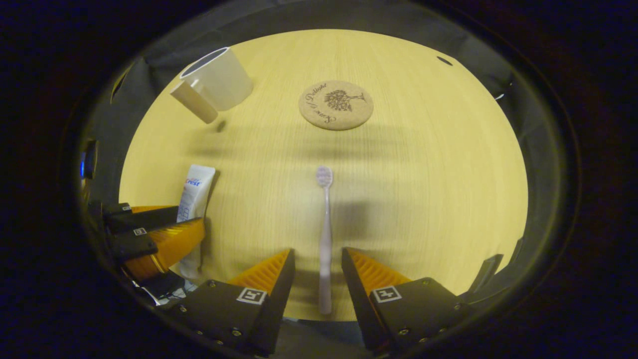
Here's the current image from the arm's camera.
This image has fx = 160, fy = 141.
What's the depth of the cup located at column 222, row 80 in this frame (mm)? 117 millimetres
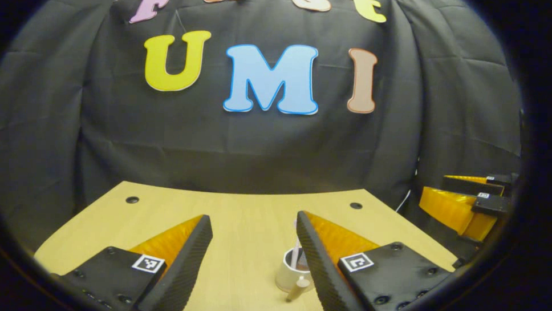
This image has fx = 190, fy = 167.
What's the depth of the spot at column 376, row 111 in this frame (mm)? 749 millimetres
